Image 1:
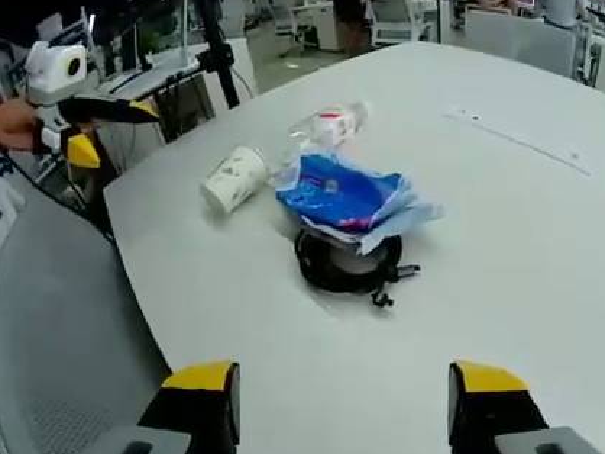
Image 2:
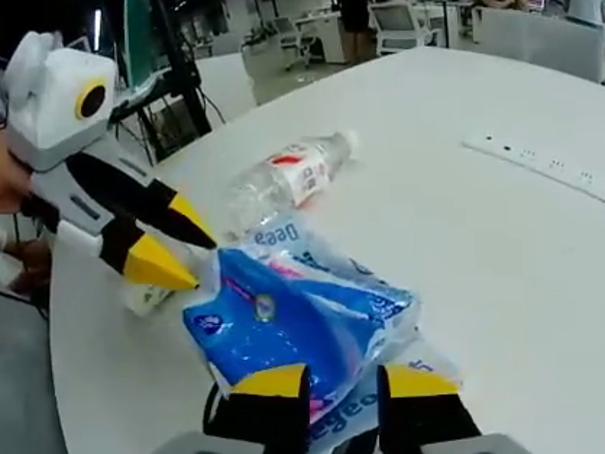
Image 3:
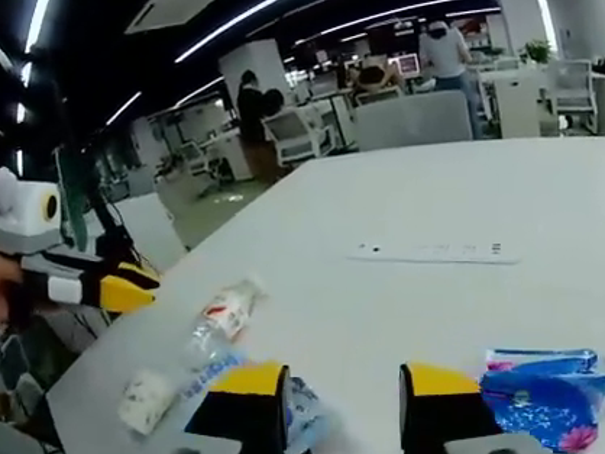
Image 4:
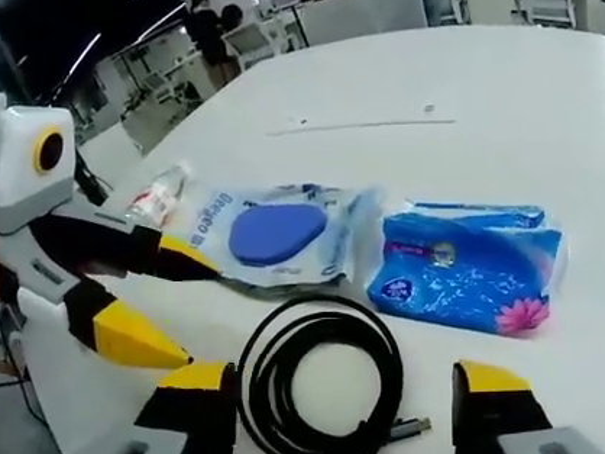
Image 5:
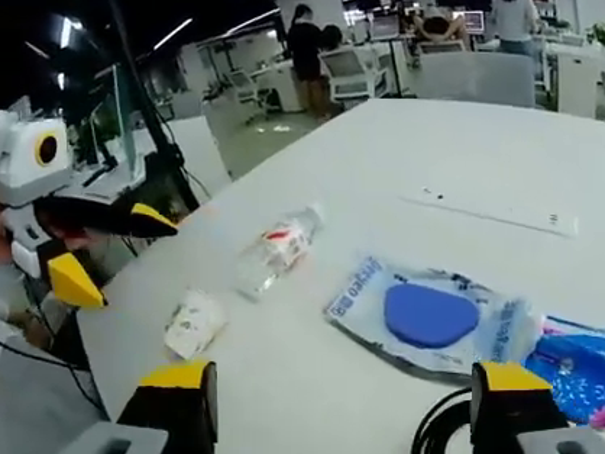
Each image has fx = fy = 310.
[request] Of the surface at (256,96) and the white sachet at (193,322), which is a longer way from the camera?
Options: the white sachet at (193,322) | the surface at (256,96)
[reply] the surface at (256,96)
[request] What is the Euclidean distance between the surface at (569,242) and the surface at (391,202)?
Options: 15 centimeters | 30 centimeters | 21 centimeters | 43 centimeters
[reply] 30 centimeters
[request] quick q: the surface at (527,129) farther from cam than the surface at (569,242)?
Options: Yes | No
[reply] Yes
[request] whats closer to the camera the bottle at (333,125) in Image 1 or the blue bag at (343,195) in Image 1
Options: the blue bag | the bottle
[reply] the blue bag
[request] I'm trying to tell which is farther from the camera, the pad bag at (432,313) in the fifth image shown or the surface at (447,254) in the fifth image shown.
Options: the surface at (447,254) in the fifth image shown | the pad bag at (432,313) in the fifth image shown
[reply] the surface at (447,254) in the fifth image shown
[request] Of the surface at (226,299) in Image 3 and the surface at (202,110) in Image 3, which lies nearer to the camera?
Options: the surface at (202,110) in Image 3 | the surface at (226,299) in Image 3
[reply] the surface at (226,299) in Image 3
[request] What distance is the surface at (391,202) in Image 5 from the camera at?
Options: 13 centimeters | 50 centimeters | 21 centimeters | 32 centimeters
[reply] 50 centimeters
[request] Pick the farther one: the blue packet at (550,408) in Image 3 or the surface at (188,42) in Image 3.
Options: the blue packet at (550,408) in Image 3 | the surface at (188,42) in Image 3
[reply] the surface at (188,42) in Image 3
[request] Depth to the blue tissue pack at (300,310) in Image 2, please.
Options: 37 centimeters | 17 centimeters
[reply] 17 centimeters
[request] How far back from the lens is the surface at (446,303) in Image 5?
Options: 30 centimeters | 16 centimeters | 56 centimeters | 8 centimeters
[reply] 30 centimeters
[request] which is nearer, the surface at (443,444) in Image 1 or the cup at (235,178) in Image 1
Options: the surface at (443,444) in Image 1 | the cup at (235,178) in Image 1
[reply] the surface at (443,444) in Image 1
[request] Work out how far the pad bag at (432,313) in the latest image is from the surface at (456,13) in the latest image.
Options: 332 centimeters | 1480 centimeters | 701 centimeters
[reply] 332 centimeters
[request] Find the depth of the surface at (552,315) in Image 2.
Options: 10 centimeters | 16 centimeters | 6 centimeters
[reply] 16 centimeters
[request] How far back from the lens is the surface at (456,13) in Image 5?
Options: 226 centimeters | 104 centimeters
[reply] 226 centimeters
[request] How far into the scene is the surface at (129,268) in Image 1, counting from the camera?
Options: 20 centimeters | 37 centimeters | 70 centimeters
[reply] 37 centimeters
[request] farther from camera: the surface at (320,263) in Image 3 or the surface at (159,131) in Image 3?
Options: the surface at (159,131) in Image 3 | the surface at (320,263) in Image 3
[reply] the surface at (159,131) in Image 3
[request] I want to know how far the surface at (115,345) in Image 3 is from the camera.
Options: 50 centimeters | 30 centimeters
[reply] 50 centimeters
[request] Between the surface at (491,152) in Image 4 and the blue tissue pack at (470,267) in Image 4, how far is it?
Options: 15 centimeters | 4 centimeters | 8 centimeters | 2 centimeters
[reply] 15 centimeters
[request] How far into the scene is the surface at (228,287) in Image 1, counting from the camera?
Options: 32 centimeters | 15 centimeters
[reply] 32 centimeters
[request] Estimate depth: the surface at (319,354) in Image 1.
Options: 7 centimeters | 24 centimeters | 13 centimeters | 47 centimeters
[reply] 24 centimeters
